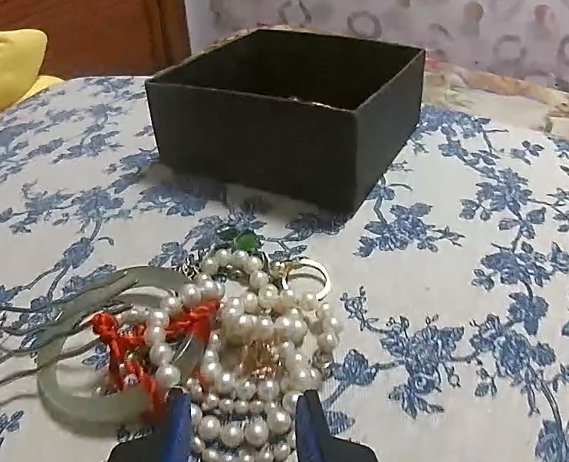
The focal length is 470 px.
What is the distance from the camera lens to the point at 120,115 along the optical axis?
366 millimetres

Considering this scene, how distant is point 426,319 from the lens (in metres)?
0.181

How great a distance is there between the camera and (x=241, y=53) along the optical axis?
12.77 inches

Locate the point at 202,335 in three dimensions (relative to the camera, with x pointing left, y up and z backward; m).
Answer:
(0.028, -0.036, -0.157)

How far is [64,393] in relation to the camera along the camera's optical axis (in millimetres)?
151

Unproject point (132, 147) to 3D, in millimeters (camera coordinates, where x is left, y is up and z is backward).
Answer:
(104, 60, -314)

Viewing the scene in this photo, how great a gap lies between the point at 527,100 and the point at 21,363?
128.3 cm

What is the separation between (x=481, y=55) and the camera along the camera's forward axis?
185.1cm

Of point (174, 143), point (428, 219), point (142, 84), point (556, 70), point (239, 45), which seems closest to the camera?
point (428, 219)

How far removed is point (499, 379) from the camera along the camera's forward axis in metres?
0.155

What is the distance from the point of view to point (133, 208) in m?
0.253

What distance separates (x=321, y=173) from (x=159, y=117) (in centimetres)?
10.3

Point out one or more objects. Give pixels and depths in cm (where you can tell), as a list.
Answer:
- pale jade bangle (85,404)
- green stone (242,240): 21.6 cm

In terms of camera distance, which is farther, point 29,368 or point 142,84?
point 142,84

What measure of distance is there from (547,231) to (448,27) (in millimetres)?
1938

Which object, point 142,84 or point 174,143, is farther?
point 142,84

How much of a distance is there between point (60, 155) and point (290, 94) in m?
0.175

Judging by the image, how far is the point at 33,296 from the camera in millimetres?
199
